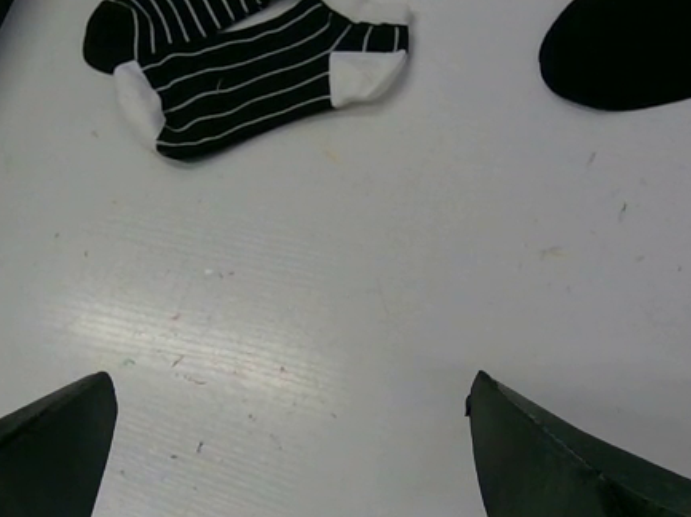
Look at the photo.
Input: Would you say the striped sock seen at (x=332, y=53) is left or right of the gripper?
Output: right
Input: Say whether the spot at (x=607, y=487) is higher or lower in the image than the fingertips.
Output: lower
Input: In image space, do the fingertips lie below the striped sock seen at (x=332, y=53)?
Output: yes
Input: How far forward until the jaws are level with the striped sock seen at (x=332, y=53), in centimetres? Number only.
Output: 30.1
